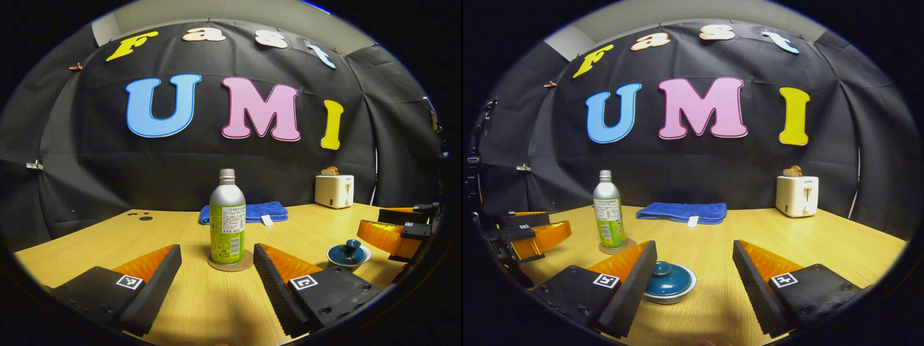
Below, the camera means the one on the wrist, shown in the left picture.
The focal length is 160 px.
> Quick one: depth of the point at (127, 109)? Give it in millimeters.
The point at (127, 109) sits 491 millimeters from the camera.
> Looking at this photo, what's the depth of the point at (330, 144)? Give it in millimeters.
The distance between the lens and the point at (330, 144) is 691 millimeters.
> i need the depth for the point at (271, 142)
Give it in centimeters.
In camera coordinates, the point at (271, 142) has a depth of 63.6 centimeters.
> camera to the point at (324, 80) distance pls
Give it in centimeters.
Along the camera's viewing axis, the point at (324, 80) is 60.2 centimeters out.
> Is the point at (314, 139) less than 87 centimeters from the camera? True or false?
true
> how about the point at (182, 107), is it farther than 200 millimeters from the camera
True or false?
true
